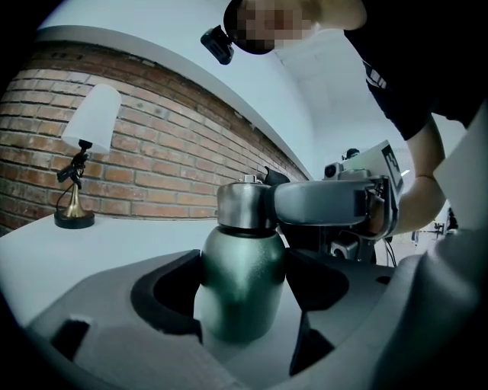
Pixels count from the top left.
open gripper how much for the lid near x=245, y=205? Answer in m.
0.036m.
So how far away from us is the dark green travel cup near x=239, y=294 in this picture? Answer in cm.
6.9cm.
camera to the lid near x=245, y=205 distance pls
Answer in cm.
8.0cm.
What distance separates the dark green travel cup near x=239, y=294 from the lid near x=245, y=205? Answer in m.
0.067m.
